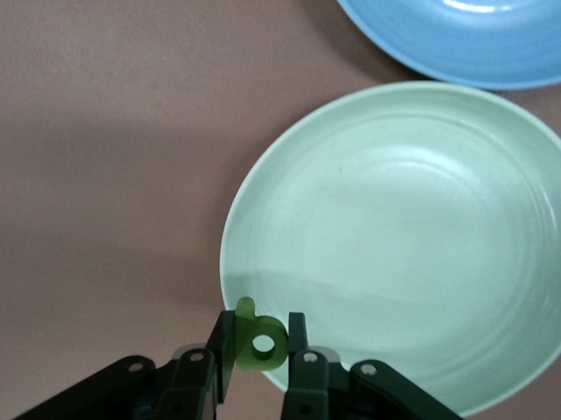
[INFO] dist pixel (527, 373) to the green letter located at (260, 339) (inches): 6
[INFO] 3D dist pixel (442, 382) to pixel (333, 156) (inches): 6
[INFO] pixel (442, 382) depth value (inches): 8
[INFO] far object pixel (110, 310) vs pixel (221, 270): pixel (110, 310)
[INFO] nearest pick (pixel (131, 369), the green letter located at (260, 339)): pixel (131, 369)
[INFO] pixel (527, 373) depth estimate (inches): 8
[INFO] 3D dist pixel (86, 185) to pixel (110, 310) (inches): 3
